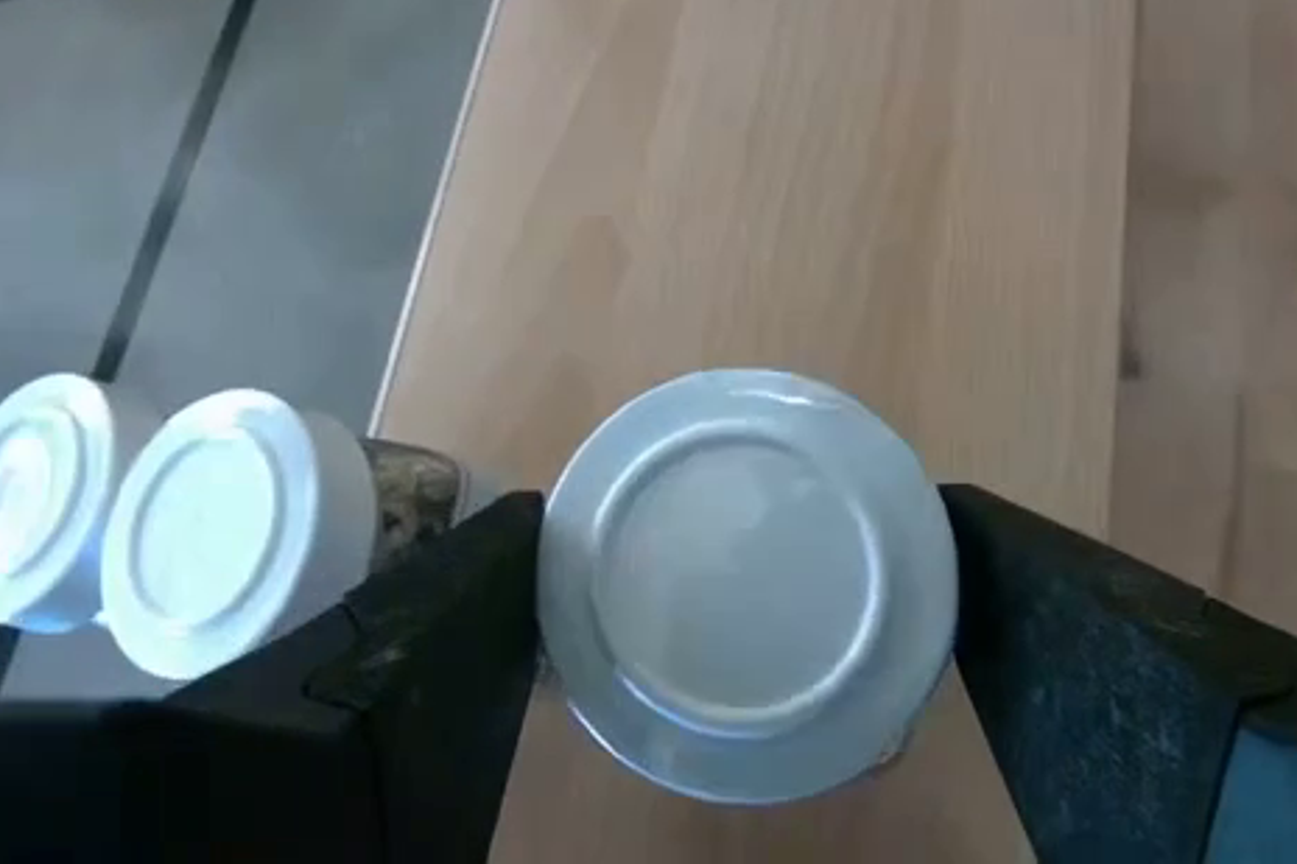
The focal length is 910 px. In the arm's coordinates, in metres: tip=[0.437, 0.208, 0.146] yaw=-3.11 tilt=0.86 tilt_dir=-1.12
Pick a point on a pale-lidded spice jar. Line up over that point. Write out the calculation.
Pale-lidded spice jar: at (747, 577)
Where the gripper would land: (746, 525)
Error right in the picture: about 0.005 m
Error up in the picture: about -0.009 m
Picture right, in the arm's axes = (cos(yaw), sin(yaw)) = (cos(-3.11), sin(-3.11)) = (-1.000, -0.032)
Picture up, in the arm's axes = (-sin(yaw), cos(yaw)) = (0.032, -1.000)
Move = error right * picture right + error up * picture up = 0.005 * (-1.000, -0.032) + (-0.009) * (0.032, -1.000) = (-0.005, 0.009) m
Target = tip + move = (0.437, 0.208) + (-0.005, 0.009) = (0.432, 0.217) m
Length of the move = sqrt((-0.005)^2 + 0.009^2) = 0.010 m
Already lined up (within 0.02 m)? 0.010 < 0.02, so yes
